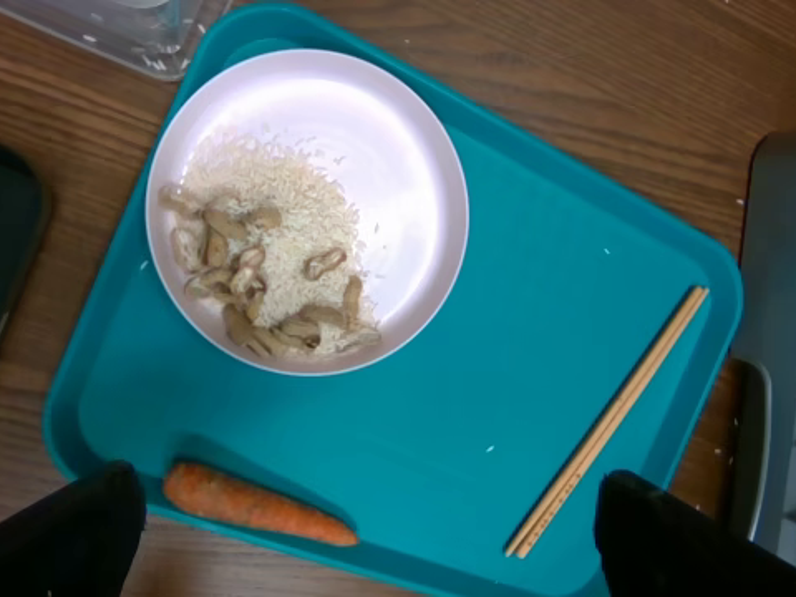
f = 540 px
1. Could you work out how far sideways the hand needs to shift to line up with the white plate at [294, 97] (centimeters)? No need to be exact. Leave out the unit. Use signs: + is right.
-4
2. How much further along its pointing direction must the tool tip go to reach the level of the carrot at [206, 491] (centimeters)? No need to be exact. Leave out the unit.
15
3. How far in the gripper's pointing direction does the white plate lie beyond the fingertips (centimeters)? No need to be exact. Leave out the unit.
26
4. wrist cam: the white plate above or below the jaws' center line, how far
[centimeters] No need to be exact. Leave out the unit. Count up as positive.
4
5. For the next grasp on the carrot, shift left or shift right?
left
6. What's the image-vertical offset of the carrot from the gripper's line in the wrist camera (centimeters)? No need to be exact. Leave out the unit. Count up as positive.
-16
